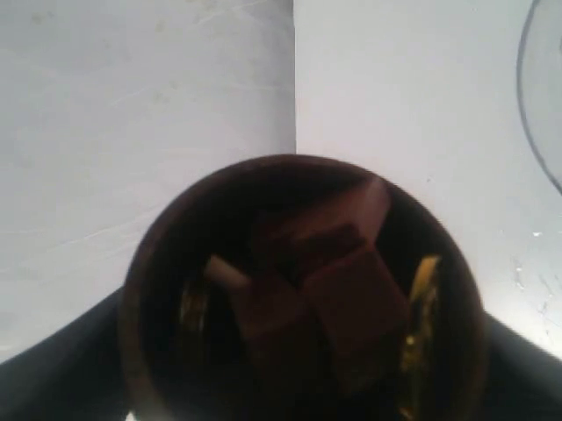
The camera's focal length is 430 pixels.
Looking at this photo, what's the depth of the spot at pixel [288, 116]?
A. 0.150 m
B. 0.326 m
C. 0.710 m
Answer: C.
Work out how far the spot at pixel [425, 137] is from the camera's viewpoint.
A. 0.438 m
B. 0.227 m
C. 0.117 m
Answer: A.
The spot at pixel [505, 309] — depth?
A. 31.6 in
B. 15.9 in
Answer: B.
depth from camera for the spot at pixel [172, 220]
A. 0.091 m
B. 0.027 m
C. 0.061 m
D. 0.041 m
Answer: A.
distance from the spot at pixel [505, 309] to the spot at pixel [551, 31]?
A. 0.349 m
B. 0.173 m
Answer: A.
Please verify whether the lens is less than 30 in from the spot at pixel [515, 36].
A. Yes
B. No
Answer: A.
